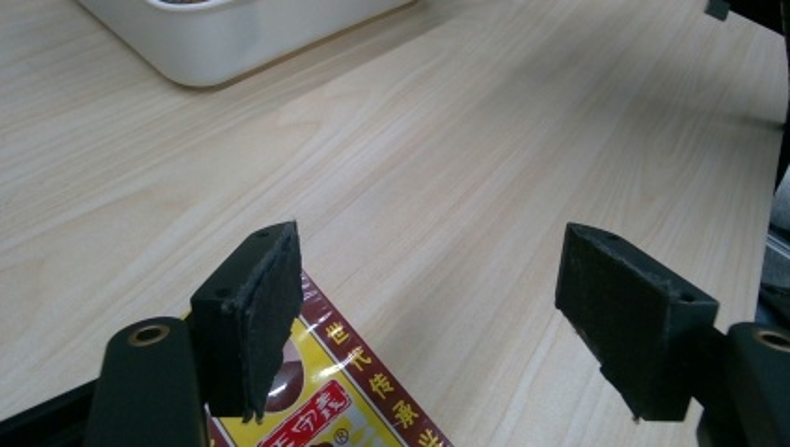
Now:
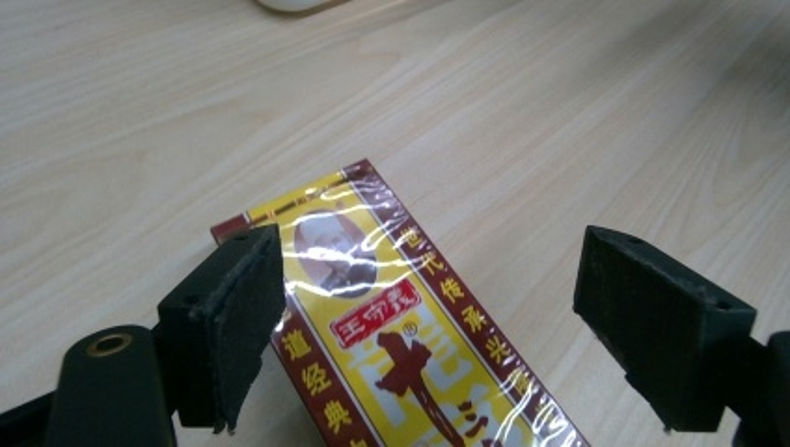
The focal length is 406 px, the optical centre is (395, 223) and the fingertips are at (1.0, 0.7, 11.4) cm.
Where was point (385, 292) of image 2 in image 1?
[313, 399]
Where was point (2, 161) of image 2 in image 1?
out of view
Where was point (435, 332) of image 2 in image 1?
[366, 435]
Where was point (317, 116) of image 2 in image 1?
[238, 198]
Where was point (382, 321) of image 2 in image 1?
[312, 431]
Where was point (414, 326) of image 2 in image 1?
[345, 432]
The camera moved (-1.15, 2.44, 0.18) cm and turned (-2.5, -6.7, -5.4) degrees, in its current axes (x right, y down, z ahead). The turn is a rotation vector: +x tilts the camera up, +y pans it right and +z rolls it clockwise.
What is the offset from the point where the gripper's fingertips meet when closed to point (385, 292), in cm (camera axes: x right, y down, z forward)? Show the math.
In image 1: (313, 399)
Lens distortion: small
With the camera's turn undone = (313, 399) rotated by (2.5, 6.7, 5.4) degrees = (348, 369)
Parallax in y = 369 - 292 = 77 px
Pixels from centre = 369 - 223 = 146 px
Depth = (focal length * move down - pixels from centre * move ahead) / parallax = (406 * 2.44 - 146 * 0.18) / 77 = (990.64 - 26.28) / 77 = 964.36 / 77 = 12.5 cm
Right of the camera = (x - centre x) * depth / focal length = (385 - 395) * 12.5 / 406 = -0.3 cm
Down from the camera = (y - centre y) * depth / focal length = (292 - 223) * 12.5 / 406 = 2.1 cm
From the fingertips = (right, down, depth) - fingertips = (-0.3, 2.1, 12.5) - (1.0, 0.7, 11.4) = (-1.3, 1.4, 1.1) cm
Between the fingers? maybe
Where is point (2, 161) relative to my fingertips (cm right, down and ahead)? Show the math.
In image 1: out of view, so can't triangulate
Depth ~ 15.4 cm
Right of the camera = (x - centre x) * depth / focal length = (2 - 395) * 15.4 / 406 = -14.9 cm
Down from the camera = (y - centre y) * depth / focal length = (161 - 223) * 15.4 / 406 = -2.4 cm
From the fingertips = (right, down, depth) - fingertips = (-14.9, -2.4, 15.4) - (1.0, 0.7, 11.4) = (-15.9, -3.1, 4.0) cm
Between the fingers? no
